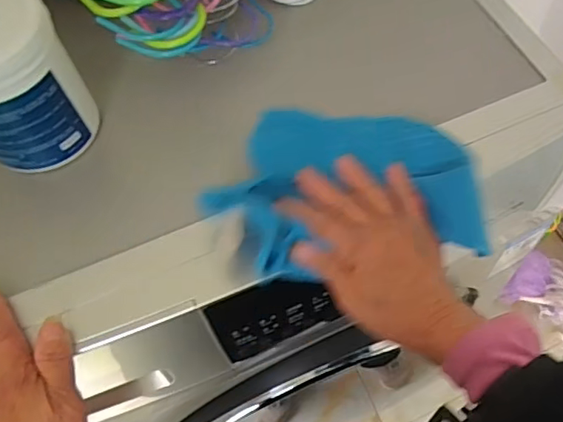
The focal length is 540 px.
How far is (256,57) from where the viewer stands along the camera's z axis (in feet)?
1.905

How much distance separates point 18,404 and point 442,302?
0.271 m

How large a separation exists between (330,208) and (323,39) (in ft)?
0.863

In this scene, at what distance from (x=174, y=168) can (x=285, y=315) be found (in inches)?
7.47

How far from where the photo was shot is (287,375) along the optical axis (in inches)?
21.52

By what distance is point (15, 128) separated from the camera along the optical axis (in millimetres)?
414

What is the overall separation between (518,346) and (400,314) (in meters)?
0.074

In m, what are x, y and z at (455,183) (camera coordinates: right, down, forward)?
(0.126, -0.019, 0.372)

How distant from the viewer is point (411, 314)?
332 mm

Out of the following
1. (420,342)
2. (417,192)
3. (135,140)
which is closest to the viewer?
(420,342)

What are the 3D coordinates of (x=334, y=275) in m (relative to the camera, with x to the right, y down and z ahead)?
(0.039, 0.045, 0.365)

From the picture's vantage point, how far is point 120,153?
498 millimetres

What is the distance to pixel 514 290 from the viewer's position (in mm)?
1090

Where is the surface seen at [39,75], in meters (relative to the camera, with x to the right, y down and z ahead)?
(-0.163, -0.092, 0.395)

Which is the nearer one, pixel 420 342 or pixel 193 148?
pixel 420 342

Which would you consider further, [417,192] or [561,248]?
[561,248]

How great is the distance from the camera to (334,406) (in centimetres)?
102.5

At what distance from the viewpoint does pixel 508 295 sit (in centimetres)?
109.3

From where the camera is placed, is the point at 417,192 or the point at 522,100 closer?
the point at 417,192

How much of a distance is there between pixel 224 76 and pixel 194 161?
9.3cm

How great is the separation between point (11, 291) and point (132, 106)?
0.654 ft

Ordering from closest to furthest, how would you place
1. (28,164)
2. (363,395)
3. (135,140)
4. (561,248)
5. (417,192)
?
(417,192) → (28,164) → (135,140) → (363,395) → (561,248)

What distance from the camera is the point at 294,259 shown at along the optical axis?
383 millimetres
